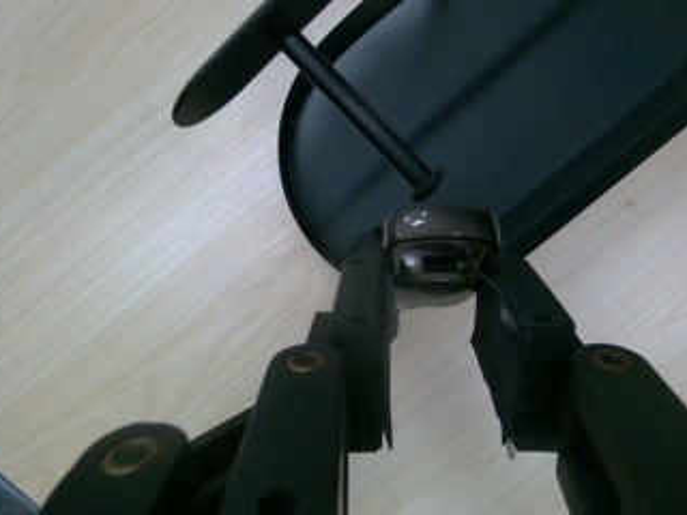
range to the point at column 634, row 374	6 cm
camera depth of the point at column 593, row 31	25 cm
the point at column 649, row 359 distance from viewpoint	28 cm
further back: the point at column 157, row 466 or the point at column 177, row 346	the point at column 177, row 346
